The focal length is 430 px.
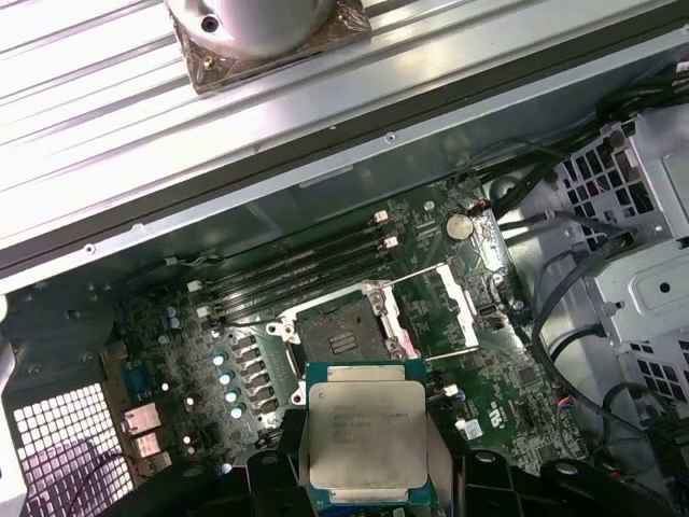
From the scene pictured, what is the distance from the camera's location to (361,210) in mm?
328

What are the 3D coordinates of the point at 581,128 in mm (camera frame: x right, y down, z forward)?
(184, -103, 324)

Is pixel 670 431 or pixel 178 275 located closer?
pixel 670 431

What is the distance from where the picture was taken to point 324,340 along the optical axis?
32.1 centimetres

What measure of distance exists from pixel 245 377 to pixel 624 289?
0.847 ft

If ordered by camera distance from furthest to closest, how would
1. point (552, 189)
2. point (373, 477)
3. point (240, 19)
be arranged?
point (552, 189) > point (240, 19) > point (373, 477)

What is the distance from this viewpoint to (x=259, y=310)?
1.070ft

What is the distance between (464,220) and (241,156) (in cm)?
19.0

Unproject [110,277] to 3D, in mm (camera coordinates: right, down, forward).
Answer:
(-145, 9, 265)

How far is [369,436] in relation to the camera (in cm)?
15.5

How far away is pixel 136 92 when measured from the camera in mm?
366

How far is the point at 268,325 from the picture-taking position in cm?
32.5

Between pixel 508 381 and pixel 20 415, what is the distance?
30.9 cm

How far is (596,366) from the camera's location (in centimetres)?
33.2

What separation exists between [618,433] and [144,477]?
1.129 ft

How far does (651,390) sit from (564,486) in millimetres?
274

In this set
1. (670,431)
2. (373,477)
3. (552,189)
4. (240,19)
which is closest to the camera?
(373,477)

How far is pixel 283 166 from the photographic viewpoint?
0.600 feet

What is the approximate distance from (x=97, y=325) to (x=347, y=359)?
0.17 metres

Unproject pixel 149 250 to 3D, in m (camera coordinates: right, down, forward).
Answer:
(-0.113, -0.008, 0.250)

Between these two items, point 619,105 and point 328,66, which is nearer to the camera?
point 619,105

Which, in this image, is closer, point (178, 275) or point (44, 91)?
point (178, 275)

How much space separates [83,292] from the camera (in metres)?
0.26
